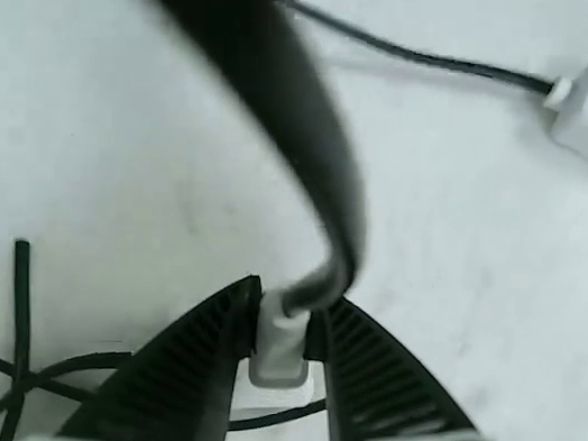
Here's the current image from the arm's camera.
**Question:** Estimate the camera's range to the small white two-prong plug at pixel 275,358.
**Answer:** 127 millimetres

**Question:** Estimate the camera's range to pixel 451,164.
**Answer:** 188 millimetres

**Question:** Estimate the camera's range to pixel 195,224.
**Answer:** 182 millimetres

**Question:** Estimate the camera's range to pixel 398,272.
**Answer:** 178 millimetres

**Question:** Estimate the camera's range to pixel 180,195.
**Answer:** 185 millimetres

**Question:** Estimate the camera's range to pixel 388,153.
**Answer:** 190 millimetres

